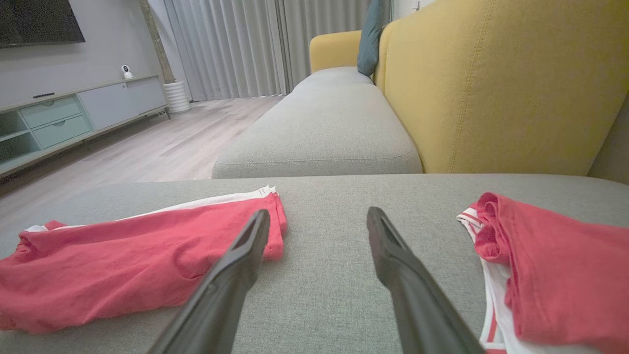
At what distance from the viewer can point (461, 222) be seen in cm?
27.2

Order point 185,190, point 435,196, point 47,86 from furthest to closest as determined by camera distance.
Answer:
point 47,86, point 185,190, point 435,196

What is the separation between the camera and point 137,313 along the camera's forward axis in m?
0.214

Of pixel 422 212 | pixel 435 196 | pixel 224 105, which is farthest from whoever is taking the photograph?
pixel 224 105

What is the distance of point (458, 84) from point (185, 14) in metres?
4.175

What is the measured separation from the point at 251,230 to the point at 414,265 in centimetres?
6.0

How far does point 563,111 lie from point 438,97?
0.703 feet

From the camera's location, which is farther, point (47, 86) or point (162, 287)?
point (47, 86)

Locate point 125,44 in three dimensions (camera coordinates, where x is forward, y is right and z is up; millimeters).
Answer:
(2621, -2136, 1719)

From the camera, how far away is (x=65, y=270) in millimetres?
209

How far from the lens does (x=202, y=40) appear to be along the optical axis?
340.1 cm

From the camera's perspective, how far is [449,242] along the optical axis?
9.80 inches

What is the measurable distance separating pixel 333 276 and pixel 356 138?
471 millimetres

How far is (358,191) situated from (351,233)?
0.329 ft

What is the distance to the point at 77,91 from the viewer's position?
6.053 ft

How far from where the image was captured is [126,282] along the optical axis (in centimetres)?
19.9

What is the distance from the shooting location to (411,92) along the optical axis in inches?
29.19

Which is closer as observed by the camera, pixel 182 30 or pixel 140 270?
pixel 140 270

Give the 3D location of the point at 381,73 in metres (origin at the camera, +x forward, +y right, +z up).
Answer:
(1.473, 0.409, 0.757)

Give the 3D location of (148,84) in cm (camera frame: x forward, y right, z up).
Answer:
(254.5, -179.0, 121.2)

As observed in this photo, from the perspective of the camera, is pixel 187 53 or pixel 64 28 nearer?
pixel 64 28

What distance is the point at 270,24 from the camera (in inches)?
125.34

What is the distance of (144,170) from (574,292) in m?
1.914
